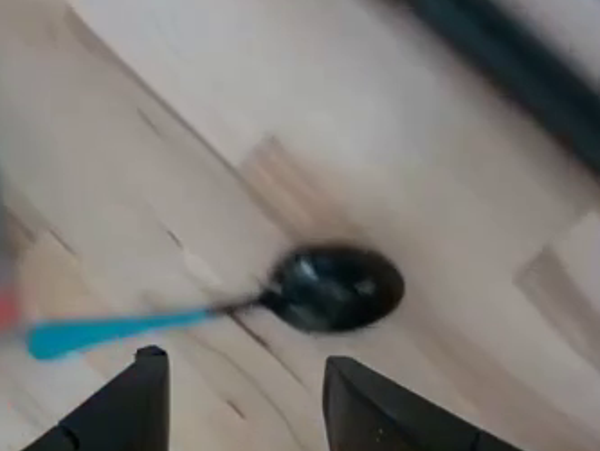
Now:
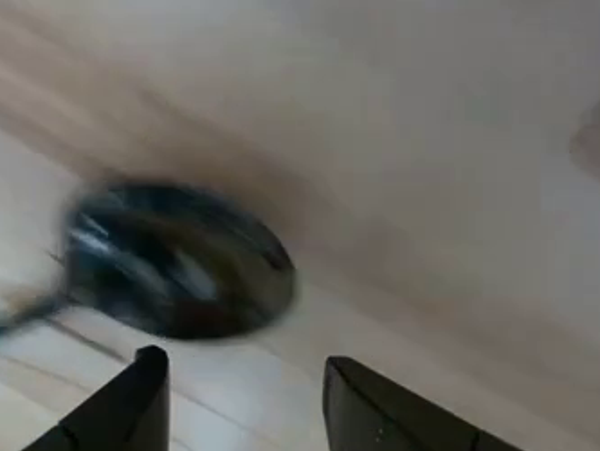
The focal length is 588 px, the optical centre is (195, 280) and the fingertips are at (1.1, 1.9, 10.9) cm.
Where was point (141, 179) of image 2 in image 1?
[323, 251]
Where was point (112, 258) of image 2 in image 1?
[313, 284]
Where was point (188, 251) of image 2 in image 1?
[347, 288]
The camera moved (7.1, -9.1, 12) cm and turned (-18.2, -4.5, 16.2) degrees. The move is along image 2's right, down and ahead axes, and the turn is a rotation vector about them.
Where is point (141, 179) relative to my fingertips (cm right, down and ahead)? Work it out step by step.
Same point in image 1: (323, 251)
Lens distortion: small
Corrected for the turn = (323, 251) rotated by (18.2, 4.5, -16.2) degrees = (342, 7)
Shift in x = 342 - 141 = 201 px
Pixels from centre = 342 - 195 = 147 px
Depth = (focal length * move right - pixels from centre * move ahead) / shift = (588 * 7.1 - 147 * 12) / 201 = (4174.8 - 1764) / 201 = 2410.8 / 201 = 12.0 cm
Right of the camera = (x - centre x) * depth / focal length = (141 - 195) * 12.0 / 588 = -1.1 cm
Down from the camera = (y - centre y) * depth / focal length = (179 - 280) * 12.0 / 588 = -2.1 cm
From the fingertips = (right, down, depth) - fingertips = (-1.1, -2.1, 12.0) - (1.1, 1.9, 10.9) = (-2.2, -4.0, 1.1) cm
Would the fingertips close on that exact spot? no
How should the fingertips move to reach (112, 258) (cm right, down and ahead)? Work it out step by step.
Same point in image 1: (313, 284)
Lens distortion: small
Corrected for the turn = (313, 284) rotated by (18.2, 4.5, -16.2) degrees = (339, 48)
Shift in x = 339 - 112 = 227 px
Pixels from centre = 339 - 195 = 144 px
Depth = (focal length * move right - pixels from centre * move ahead) / shift = (588 * 7.1 - 144 * 12) / 227 = (4174.8 - 1728) / 227 = 2446.8 / 227 = 10.8 cm
Right of the camera = (x - centre x) * depth / focal length = (112 - 195) * 10.8 / 588 = -1.5 cm
Down from the camera = (y - centre y) * depth / focal length = (258 - 280) * 10.8 / 588 = -0.4 cm
From the fingertips = (right, down, depth) - fingertips = (-1.5, -0.4, 10.8) - (1.1, 1.9, 10.9) = (-2.6, -2.3, -0.1) cm
Would the fingertips close on that exact spot? no
